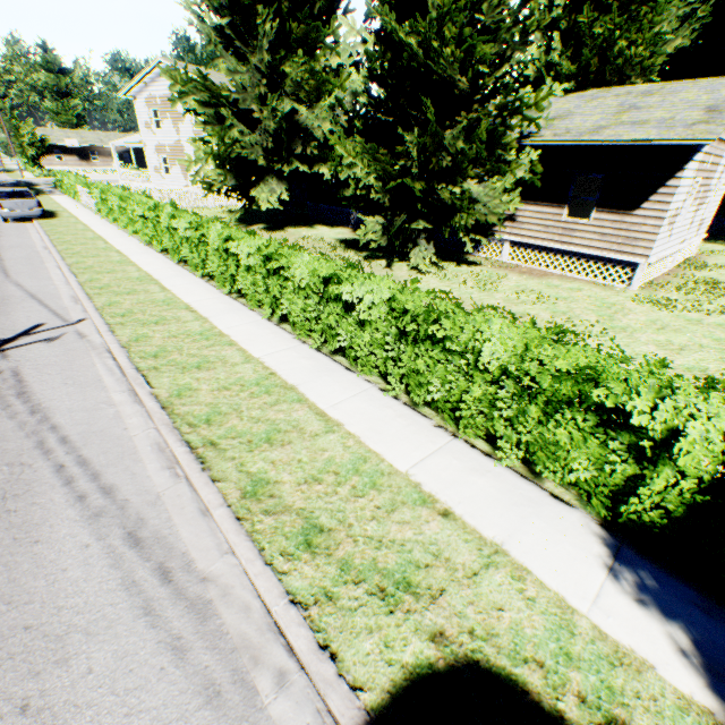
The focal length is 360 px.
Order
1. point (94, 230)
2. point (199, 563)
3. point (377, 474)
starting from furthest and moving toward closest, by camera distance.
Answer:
point (94, 230), point (377, 474), point (199, 563)

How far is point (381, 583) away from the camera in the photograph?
346 centimetres

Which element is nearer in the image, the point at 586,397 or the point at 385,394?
the point at 586,397

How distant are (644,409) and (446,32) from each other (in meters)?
12.2

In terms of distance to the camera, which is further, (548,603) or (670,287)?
(670,287)

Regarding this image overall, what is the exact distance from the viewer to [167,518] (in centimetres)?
413

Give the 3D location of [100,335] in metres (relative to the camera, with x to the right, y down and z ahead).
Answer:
(-5.91, -0.60, 8.16)

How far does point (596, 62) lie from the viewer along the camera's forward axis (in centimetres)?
1508

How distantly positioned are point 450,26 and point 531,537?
1356 centimetres

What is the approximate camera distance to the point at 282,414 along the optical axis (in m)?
5.70

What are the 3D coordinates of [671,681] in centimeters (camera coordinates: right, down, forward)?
(245, 253, 288)

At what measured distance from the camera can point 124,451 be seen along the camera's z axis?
503cm

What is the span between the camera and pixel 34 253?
14.4 meters

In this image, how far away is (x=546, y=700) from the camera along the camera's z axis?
274 centimetres

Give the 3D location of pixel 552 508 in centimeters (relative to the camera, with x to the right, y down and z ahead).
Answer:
(226, 173, 431)

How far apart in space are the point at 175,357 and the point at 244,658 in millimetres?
5602

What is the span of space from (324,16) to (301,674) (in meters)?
26.7

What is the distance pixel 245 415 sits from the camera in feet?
18.5

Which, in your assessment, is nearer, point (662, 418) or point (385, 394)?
point (662, 418)

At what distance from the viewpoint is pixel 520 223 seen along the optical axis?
14945mm

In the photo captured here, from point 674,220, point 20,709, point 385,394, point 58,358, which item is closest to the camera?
point 20,709

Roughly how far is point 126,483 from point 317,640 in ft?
10.2

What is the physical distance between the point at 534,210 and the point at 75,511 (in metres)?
16.3
